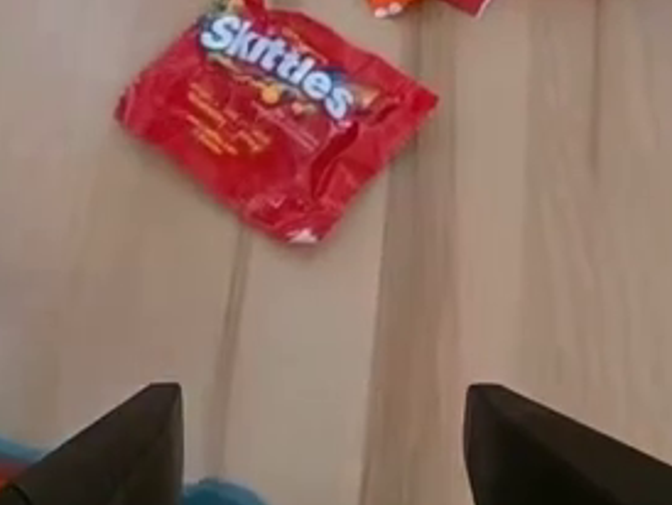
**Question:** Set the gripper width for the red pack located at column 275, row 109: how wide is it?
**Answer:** 8.2 centimeters.

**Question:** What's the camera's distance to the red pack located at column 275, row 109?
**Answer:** 26.2 centimeters.

